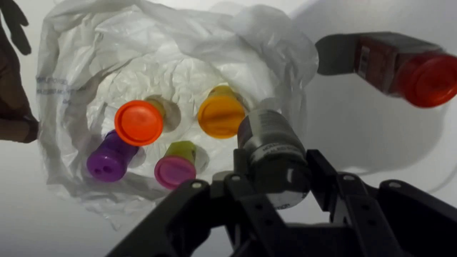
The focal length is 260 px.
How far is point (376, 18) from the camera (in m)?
0.275
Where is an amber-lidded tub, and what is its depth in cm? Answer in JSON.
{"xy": [221, 116], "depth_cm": 28.2}
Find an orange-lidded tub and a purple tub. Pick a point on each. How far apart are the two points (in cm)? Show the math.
Orange-lidded tub: at (139, 122), depth: about 28.5 cm
Purple tub: at (110, 156), depth: about 30.6 cm
Difference in the image plane: about 5.7 cm
Depth difference = 30.6 - 28.5 = 2.1 cm
Straight-line distance = sqrt(difference in the image plane^2 + depth difference^2) = sqrt(5.7^2 + 2.1^2) = 6.1 cm
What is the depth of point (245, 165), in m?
0.142
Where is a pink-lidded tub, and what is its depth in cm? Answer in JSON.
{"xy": [174, 171], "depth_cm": 32.0}
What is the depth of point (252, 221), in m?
0.088
